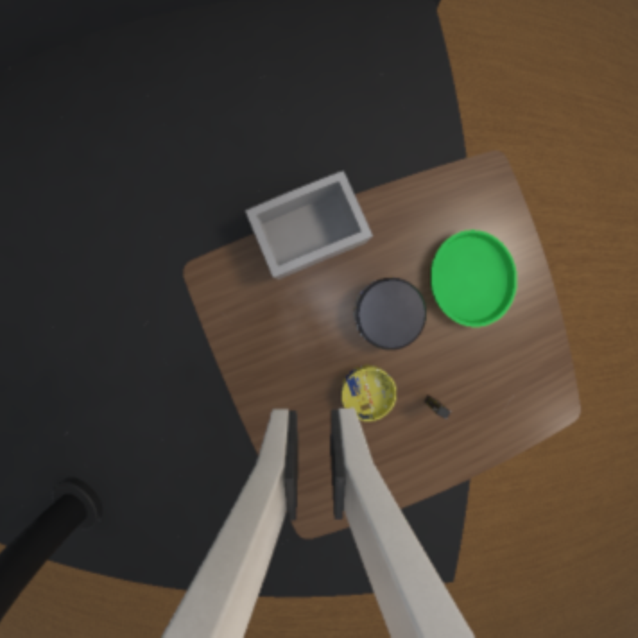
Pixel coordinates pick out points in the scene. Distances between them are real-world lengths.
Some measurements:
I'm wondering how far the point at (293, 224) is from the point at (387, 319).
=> 0.160 meters
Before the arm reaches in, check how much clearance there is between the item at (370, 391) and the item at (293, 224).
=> 0.137 meters
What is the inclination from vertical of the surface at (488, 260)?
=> 89 deg
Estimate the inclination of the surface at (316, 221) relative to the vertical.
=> 90 deg
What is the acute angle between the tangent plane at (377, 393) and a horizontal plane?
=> 1 deg
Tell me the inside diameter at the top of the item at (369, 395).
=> 0.062 meters
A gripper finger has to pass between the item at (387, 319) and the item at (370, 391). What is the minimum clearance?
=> 0.025 meters
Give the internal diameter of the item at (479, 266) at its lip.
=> 0.113 meters
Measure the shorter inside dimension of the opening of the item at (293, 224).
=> 0.061 meters
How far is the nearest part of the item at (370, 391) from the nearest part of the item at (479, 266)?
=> 0.103 meters
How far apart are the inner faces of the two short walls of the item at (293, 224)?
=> 0.097 meters
